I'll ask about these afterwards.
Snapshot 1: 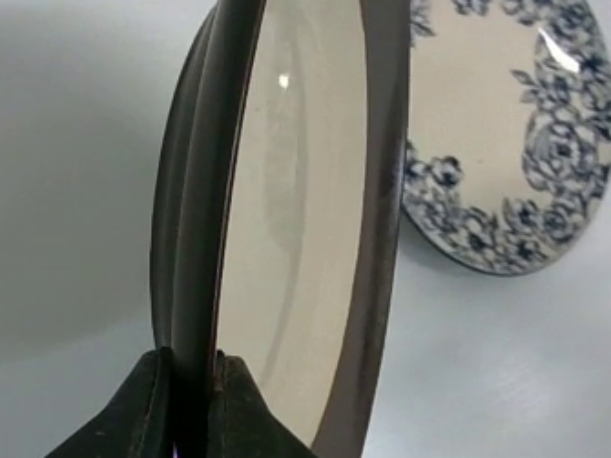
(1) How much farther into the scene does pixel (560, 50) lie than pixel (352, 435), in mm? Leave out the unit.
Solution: 258
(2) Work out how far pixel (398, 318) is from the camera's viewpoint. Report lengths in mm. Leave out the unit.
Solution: 436
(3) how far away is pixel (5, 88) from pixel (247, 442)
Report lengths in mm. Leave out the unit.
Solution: 280
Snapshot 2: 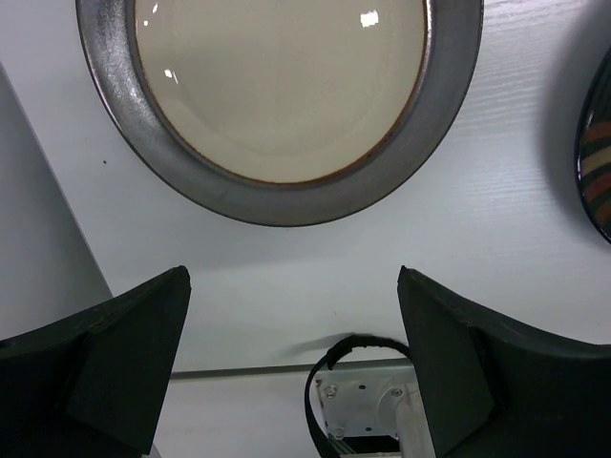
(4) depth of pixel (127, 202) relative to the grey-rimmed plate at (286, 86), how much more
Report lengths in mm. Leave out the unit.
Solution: 48
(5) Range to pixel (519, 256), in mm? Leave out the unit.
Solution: 282
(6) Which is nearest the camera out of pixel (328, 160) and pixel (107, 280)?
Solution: pixel (328, 160)
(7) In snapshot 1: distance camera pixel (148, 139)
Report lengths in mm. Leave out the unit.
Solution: 359
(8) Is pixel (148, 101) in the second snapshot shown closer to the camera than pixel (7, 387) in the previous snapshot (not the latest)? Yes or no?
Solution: Yes
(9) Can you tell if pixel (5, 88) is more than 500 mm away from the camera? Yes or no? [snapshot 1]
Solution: No
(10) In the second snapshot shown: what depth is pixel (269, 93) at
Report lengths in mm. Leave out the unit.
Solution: 243
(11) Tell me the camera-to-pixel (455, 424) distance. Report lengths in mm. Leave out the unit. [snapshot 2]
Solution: 93
